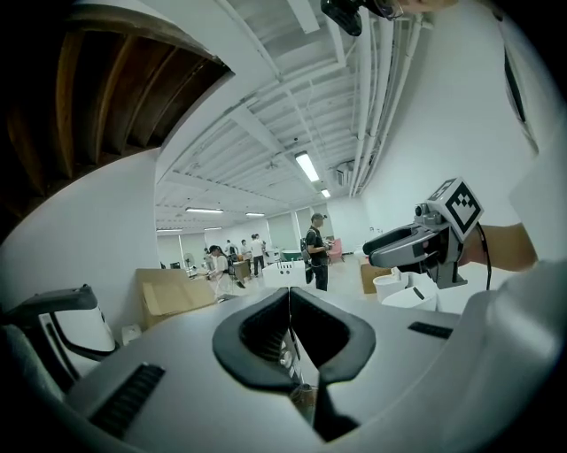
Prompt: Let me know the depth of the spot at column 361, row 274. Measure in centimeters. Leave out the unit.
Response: 228.1

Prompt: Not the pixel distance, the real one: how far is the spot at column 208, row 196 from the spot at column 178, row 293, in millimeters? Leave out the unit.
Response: 2967

